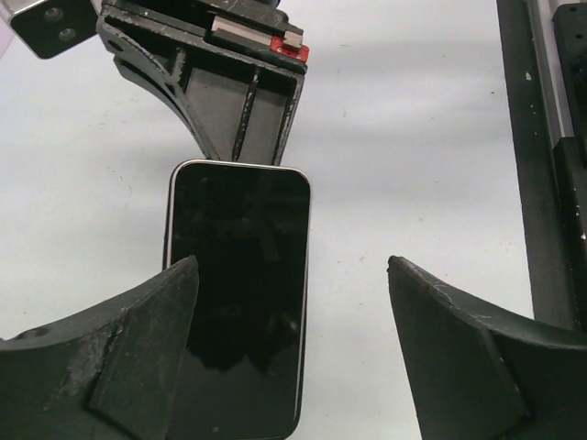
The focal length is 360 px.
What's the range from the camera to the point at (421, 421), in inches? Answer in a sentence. The point at (421, 421) appears at a camera distance of 4.4 in.
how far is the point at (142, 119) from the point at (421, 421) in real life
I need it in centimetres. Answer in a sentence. Measured in 3D, the distance from the point at (421, 421) to the point at (142, 119) is 43.3 cm.
